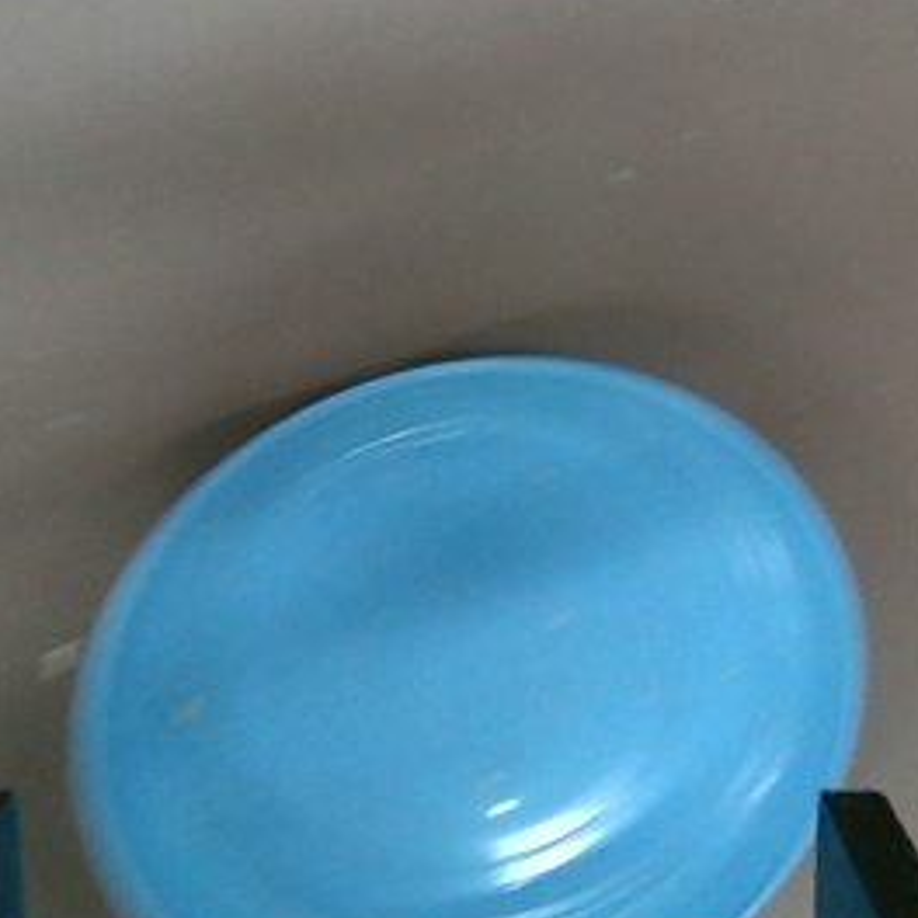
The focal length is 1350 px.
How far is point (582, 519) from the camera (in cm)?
35.0
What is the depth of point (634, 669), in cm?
36.6
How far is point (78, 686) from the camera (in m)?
0.327
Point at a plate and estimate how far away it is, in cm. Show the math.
Position in the image: (478, 679)
Opposite edges: (74, 705), (860, 705)
Size in pixels = 860 − 74 = 786 px
Real size ≈ 20.4 cm
Distance = focal length × real size ÷ size in pixels = 1350 × 20.4 ÷ 786 = 35.0 cm
